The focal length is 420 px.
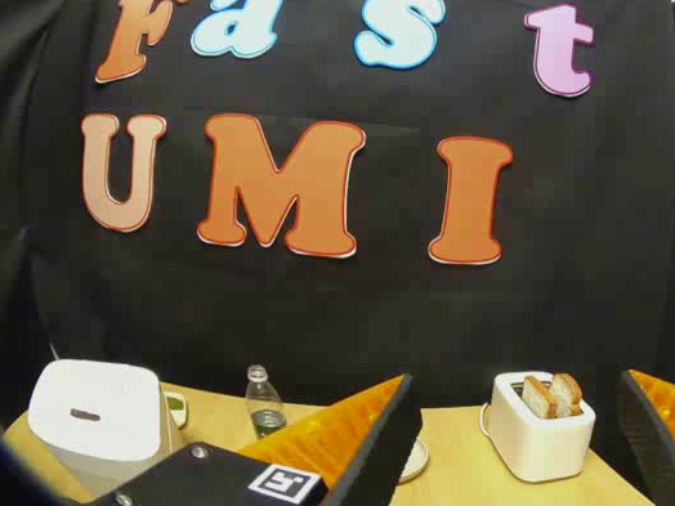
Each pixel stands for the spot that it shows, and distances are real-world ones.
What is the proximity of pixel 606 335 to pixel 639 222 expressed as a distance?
0.350 meters

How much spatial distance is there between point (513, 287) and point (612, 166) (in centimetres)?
41.8

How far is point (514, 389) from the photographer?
63.3cm

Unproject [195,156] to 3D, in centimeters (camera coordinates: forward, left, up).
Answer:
(89.9, 34.7, 22.4)

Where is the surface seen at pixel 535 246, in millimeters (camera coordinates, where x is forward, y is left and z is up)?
(859, -444, 11)

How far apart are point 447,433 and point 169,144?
914 millimetres

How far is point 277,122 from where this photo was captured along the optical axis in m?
0.864

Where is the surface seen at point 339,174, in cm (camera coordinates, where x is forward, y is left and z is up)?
(87.0, 0.0, 18.4)

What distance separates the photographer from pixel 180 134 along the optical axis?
89.5 centimetres

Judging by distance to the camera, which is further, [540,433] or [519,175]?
[519,175]

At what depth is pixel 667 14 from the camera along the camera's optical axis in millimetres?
721

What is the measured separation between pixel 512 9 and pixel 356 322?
91.9 centimetres

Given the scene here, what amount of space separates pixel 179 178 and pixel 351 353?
0.591 meters

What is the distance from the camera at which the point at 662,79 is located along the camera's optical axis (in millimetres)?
751

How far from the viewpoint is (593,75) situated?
774 mm

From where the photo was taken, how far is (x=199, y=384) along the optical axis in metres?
1.006

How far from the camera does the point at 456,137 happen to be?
83.5 centimetres

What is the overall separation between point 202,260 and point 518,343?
30.33 inches

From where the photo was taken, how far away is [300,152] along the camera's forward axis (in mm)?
869

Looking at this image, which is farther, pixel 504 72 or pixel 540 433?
pixel 504 72
